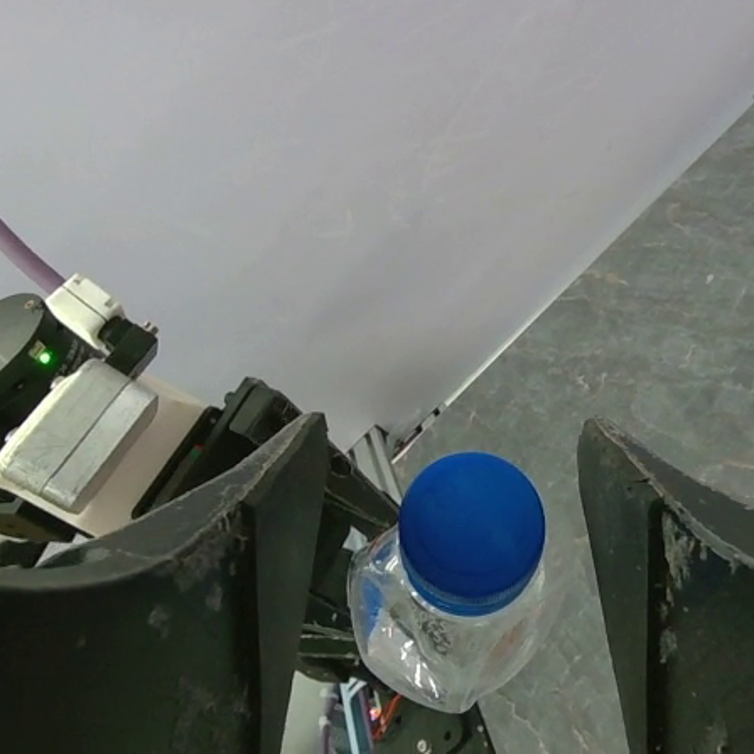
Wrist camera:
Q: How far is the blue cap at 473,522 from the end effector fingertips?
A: 2.4 cm
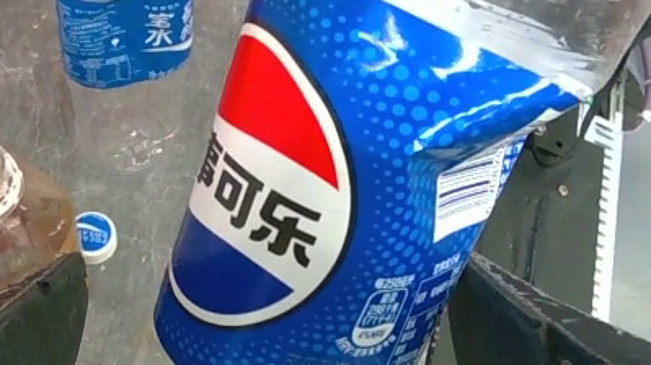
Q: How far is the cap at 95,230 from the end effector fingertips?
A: 26.6 cm
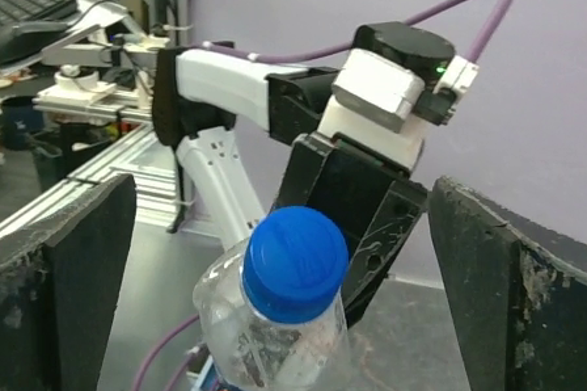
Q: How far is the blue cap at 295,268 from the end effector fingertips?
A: 2.3 cm
